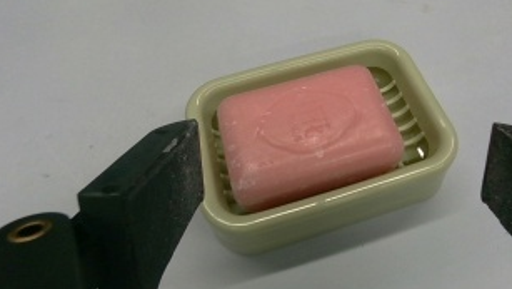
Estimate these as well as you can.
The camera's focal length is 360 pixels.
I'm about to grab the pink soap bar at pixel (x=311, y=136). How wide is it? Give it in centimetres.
~5.3 cm
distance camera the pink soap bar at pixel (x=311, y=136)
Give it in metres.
~0.157 m
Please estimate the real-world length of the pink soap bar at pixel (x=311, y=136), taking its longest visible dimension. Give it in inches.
~2.9 in
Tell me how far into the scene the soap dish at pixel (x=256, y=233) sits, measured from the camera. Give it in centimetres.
~15.3 cm
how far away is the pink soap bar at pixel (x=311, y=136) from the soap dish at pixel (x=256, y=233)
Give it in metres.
~0.047 m
